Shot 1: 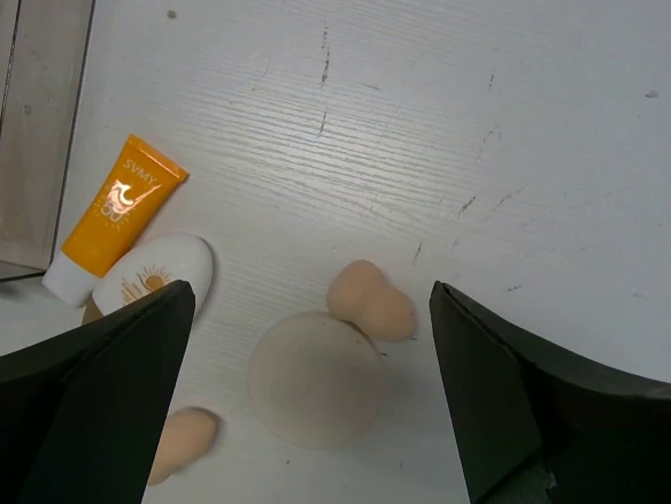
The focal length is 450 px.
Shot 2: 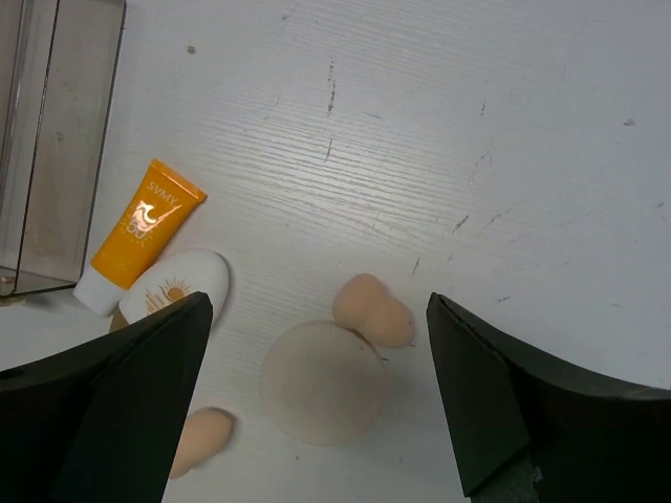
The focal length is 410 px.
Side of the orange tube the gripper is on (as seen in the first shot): right
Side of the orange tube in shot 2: left.
